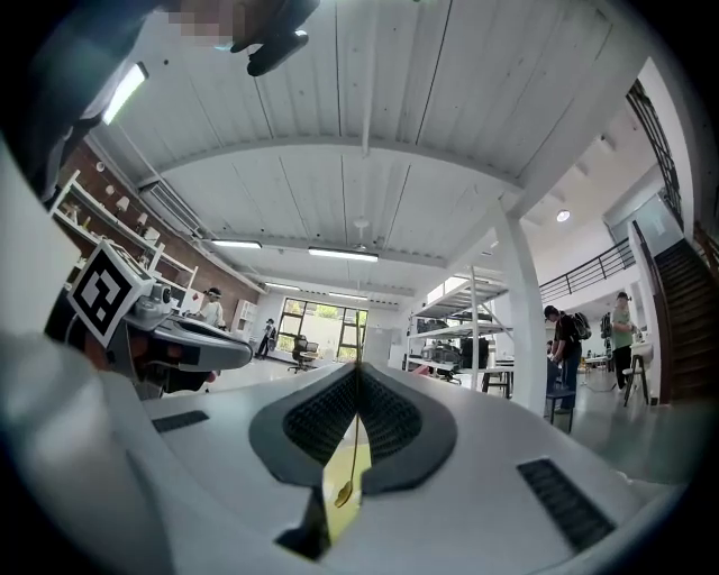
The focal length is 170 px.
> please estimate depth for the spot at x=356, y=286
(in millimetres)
About 4776 millimetres from the camera.
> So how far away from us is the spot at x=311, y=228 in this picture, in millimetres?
Close to 2796 millimetres.
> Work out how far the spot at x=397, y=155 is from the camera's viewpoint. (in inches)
It's roughly 50.3 inches from the lens.
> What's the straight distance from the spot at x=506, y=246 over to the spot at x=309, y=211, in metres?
It's about 2.616 metres.
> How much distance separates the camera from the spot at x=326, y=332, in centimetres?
About 521.7 centimetres from the camera.
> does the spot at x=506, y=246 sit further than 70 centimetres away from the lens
Yes
